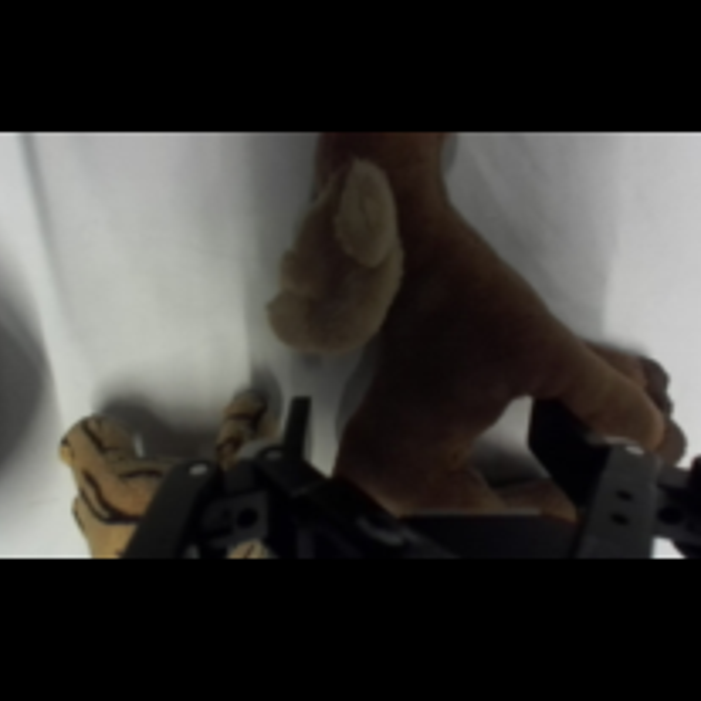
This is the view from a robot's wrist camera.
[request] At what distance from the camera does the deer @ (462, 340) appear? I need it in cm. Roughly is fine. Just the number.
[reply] 13
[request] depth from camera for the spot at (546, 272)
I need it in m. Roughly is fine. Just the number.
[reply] 0.18
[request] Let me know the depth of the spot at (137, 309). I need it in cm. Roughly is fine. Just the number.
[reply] 18
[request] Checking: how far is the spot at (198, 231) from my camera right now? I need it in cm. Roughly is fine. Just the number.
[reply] 17
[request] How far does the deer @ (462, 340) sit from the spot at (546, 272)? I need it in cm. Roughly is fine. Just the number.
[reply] 7
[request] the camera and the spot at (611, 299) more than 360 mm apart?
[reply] No.
